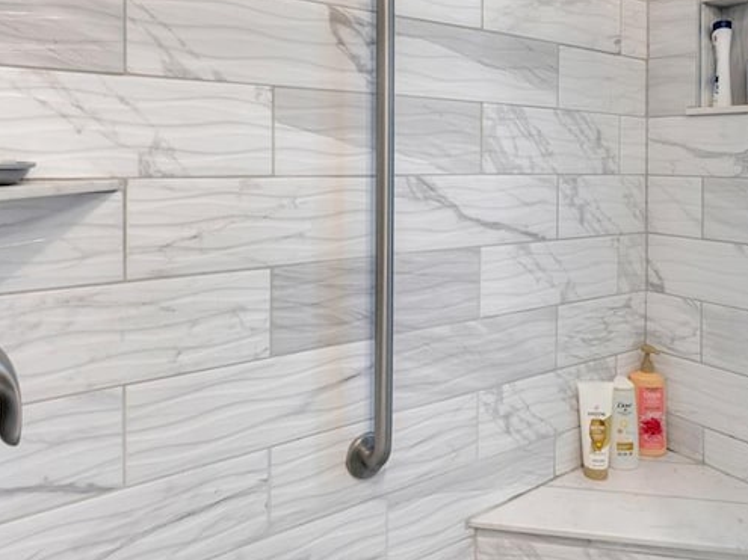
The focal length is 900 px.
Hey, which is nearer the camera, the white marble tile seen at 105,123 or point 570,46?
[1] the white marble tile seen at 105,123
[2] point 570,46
1
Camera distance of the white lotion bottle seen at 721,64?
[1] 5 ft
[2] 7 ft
2
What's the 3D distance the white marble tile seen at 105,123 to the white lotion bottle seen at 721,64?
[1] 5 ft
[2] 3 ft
1
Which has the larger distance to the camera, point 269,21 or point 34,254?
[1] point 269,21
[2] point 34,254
1
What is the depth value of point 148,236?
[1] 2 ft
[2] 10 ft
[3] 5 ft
3
